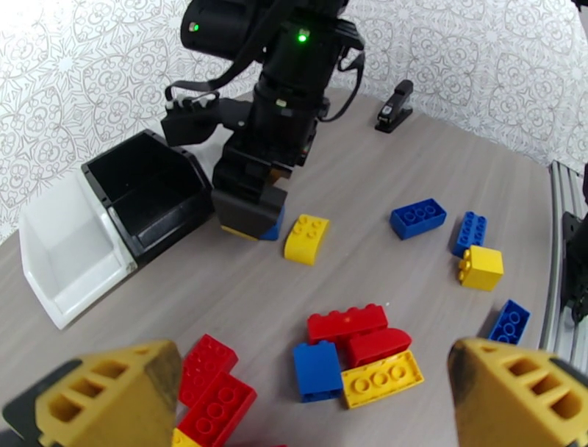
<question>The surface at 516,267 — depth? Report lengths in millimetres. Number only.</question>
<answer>300</answer>
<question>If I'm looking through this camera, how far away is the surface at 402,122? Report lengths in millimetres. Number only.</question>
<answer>569</answer>
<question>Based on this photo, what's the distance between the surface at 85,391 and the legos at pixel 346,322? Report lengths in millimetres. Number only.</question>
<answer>205</answer>
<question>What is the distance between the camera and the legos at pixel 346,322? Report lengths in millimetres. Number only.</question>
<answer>229</answer>
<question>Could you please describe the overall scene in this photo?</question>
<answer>A black robot arm reaches down over a table scattered with colourful toy building bricks. Some open bins stand to the left, and a patterned white backdrop runs behind the table. Two yellow gripper fingers show at the bottom edge of the view.</answer>
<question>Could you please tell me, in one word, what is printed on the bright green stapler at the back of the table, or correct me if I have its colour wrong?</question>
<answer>Black</answer>
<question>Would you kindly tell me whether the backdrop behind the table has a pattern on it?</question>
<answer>Yes, it does.</answer>
